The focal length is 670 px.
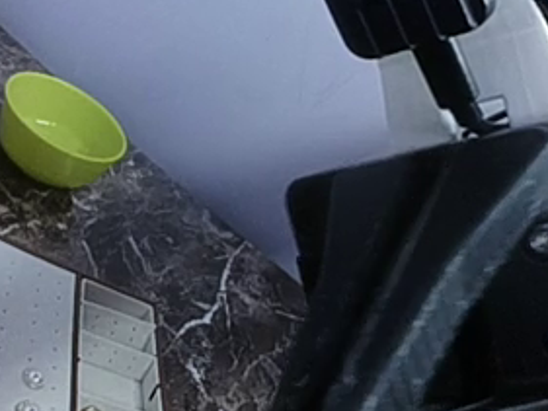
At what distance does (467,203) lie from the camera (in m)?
0.115

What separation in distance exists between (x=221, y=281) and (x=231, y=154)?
195mm

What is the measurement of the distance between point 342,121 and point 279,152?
0.077 m

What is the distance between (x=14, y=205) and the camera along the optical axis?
478 mm

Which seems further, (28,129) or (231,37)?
(231,37)

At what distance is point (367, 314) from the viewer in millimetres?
99

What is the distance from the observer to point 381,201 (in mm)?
130

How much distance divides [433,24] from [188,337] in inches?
15.39

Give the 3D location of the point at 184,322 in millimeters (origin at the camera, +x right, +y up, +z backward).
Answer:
(-69, -88, -501)

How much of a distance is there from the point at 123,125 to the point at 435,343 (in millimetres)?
706

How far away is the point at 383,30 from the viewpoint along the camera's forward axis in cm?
14.0

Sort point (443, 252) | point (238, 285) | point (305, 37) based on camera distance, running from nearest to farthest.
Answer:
point (443, 252) < point (238, 285) < point (305, 37)

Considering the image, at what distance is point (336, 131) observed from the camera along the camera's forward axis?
2.289 feet

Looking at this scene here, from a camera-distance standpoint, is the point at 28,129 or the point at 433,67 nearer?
the point at 433,67

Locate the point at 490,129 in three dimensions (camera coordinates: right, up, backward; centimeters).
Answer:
(5.2, 1.8, -15.6)

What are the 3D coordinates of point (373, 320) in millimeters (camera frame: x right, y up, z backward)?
(14, -17, -97)

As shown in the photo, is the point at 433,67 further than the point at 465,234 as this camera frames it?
Yes

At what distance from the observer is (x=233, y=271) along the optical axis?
0.605 metres

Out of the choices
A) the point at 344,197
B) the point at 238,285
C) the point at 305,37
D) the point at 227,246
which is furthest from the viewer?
the point at 305,37

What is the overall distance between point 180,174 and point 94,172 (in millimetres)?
251

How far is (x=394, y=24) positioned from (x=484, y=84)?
0.102ft

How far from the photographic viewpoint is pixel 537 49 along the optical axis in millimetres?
149

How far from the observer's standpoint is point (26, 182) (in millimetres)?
508
